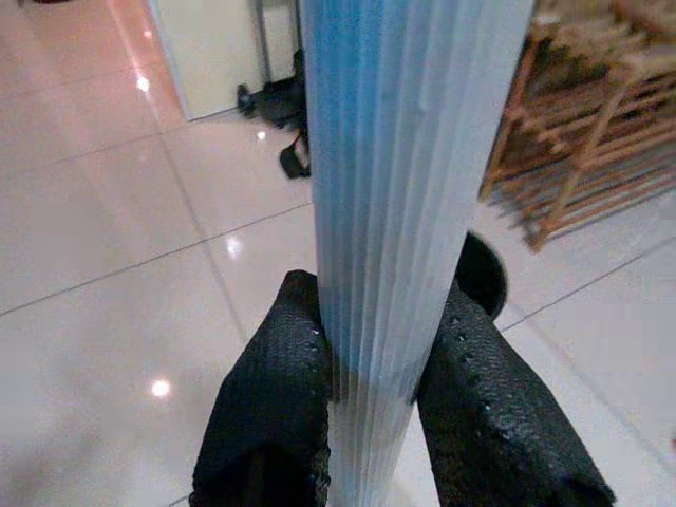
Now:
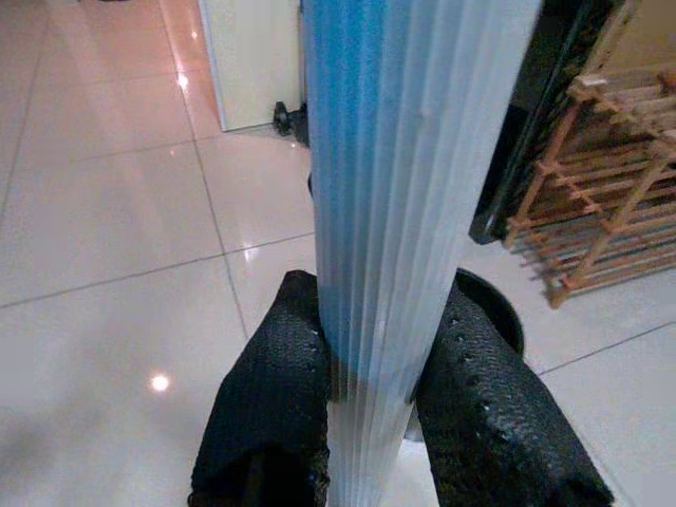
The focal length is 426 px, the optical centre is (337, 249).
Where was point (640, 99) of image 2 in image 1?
[594, 32]
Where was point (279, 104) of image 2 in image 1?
[240, 86]
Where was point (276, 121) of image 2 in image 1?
[240, 105]
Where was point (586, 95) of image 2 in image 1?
[542, 35]
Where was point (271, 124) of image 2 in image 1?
[236, 108]
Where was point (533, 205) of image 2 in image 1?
[504, 154]
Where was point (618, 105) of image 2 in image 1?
[573, 39]
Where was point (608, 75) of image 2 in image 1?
[561, 13]
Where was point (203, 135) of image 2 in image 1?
[168, 127]
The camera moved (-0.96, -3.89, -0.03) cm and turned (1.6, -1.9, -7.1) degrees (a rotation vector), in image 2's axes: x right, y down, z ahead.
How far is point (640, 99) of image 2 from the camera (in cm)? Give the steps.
Same point in image 1: (594, 32)
Lens distortion: small
With the camera's turn undone = (594, 32) rotated by (-1.6, 1.9, 7.1) degrees = (635, 77)
Shift in y = 77 - 99 = -22 px
Pixels from centre = 77 - 249 = -172 px
Depth = (focal length * move down - pixels from centre * move ahead) / shift = (426 * (-3.89) - (-172) * (-0.03)) / (-22) = (-1657.14 - 5.16) / (-22) = -1662.3 / (-22) = 75.6 cm
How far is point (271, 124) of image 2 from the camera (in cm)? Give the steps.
Same point in image 1: (236, 108)
Lens distortion: small
With the camera's turn undone = (236, 108) rotated by (-1.6, 1.9, 7.1) degrees = (269, 112)
Shift in y = 112 - 124 = -12 px
Pixels from centre = 112 - 249 = -137 px
Depth = (focal length * move down - pixels from centre * move ahead) / shift = (426 * (-3.89) - (-137) * (-0.03)) / (-12) = (-1657.14 - 4.11) / (-12) = -1661.25 / (-12) = 138.4 cm
